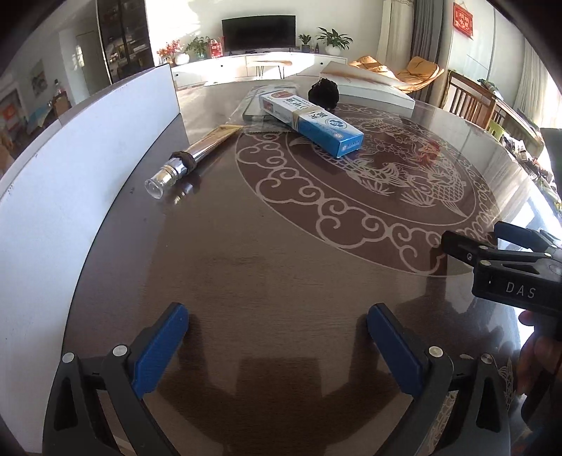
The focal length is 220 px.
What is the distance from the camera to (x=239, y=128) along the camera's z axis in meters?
0.23

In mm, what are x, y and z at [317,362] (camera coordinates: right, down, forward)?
(22, 63, 99)

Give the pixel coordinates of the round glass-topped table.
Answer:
(281, 267)

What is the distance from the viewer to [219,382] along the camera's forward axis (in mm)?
93

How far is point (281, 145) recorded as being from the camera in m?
0.22

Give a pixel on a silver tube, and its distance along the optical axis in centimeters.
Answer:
(191, 158), 17.7 centimeters

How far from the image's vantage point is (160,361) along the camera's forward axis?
0.07 m

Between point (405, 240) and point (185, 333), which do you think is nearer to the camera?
point (185, 333)

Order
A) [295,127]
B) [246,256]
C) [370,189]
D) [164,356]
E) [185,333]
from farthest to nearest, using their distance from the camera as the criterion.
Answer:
[295,127] → [370,189] → [246,256] → [185,333] → [164,356]

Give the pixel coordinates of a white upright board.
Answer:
(81, 168)

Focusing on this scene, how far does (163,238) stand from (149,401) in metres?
0.12

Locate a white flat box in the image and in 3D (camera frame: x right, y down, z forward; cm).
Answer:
[369, 86], at (20.3, -33.7, 34.3)

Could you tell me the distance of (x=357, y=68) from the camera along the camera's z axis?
13.41 inches

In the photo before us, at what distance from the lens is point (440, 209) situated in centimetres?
16.3

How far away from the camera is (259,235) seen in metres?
0.15

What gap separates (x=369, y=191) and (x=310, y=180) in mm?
54

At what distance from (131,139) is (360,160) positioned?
0.852 ft

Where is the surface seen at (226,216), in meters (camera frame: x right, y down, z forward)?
(-0.037, -0.020, 0.158)

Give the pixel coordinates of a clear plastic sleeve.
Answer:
[260,102]

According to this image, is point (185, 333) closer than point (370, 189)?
Yes

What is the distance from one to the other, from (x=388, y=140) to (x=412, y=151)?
0.04 m

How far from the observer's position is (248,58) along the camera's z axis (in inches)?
72.21
